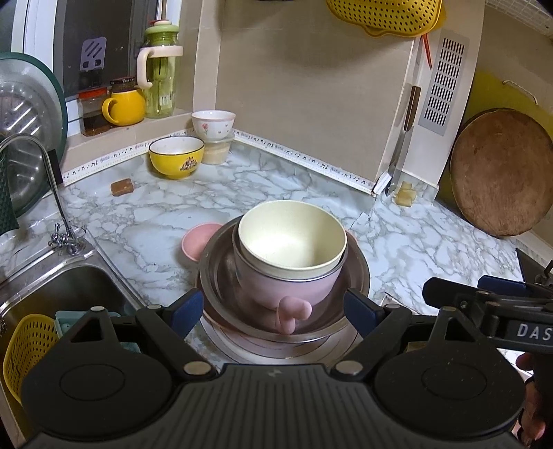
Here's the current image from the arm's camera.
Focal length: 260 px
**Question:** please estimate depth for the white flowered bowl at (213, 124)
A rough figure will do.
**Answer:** Maybe 57 centimeters.

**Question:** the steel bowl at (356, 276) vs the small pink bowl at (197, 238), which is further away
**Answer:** The small pink bowl.

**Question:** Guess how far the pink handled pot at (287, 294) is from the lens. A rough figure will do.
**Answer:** Roughly 24 centimeters.

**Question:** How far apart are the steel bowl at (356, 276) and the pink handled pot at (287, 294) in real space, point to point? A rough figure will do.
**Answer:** Around 10 centimeters.

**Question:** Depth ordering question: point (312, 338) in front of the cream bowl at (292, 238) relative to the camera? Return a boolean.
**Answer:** True

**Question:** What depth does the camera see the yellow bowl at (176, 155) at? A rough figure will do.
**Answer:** I'd say 50 centimeters.

